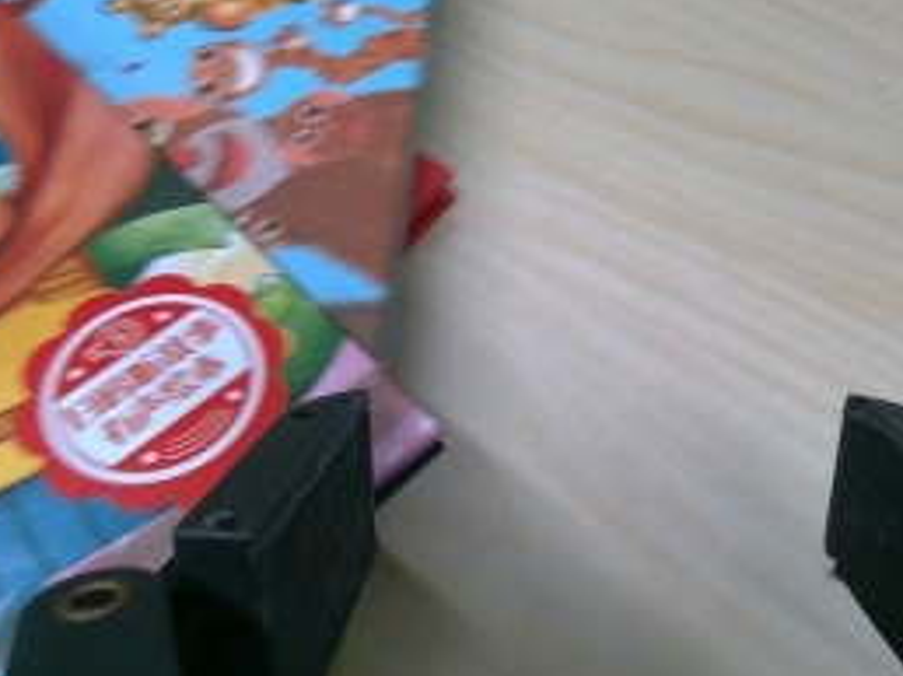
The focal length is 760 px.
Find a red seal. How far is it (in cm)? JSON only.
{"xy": [155, 383], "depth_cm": 11.5}
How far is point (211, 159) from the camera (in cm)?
13.9
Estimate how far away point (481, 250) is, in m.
0.169
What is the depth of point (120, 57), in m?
0.150
